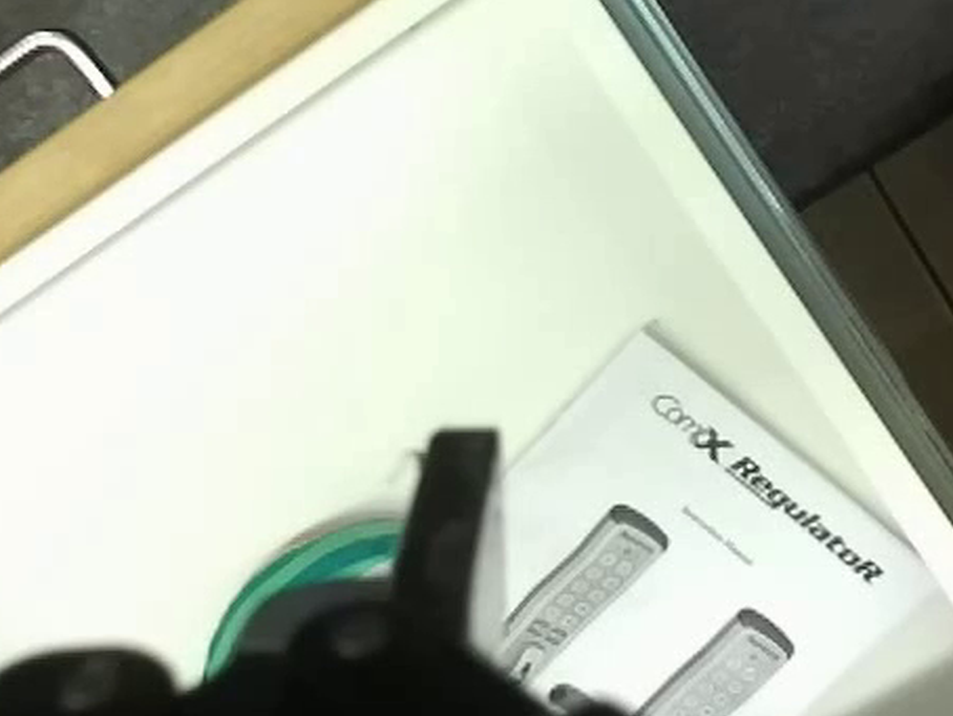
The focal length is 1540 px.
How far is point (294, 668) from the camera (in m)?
0.112
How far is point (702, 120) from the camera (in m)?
0.461
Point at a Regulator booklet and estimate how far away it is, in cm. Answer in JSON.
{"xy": [704, 572], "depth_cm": 56.9}
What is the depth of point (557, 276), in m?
0.537
